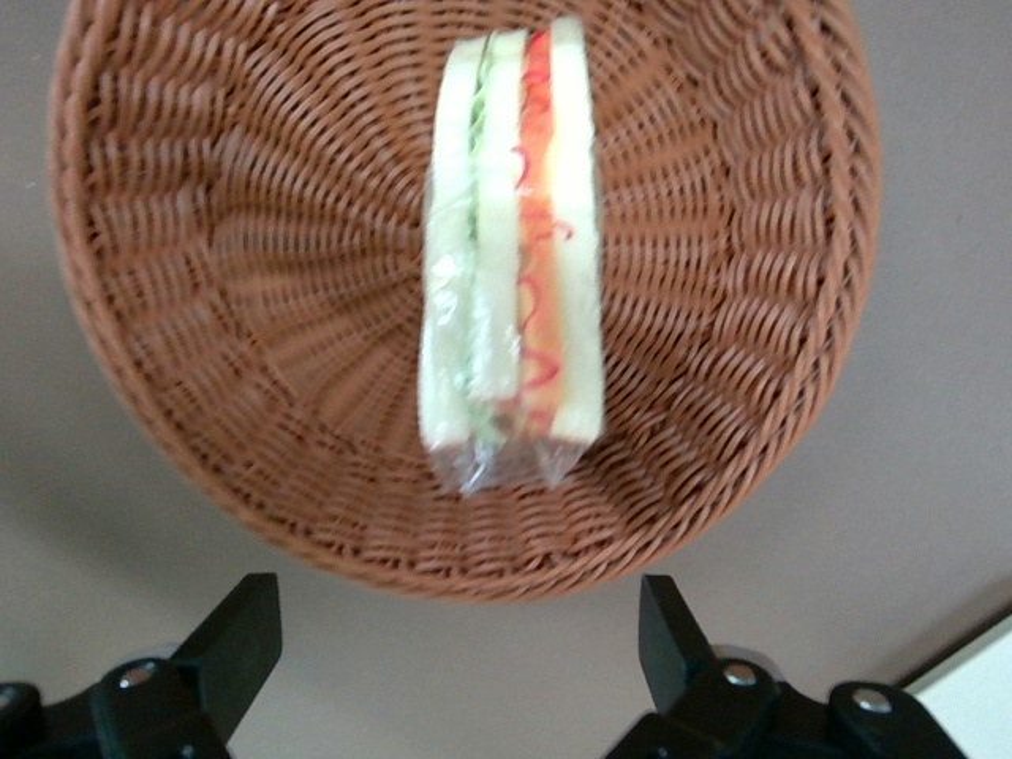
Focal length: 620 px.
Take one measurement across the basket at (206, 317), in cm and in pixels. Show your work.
True size ≈ 29.0 cm
Edge pixels: (73, 300), (864, 300)
Size in pixels = 864 − 73 = 791 px
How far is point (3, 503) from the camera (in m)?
0.329
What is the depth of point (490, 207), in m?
0.172
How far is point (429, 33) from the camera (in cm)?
23.3
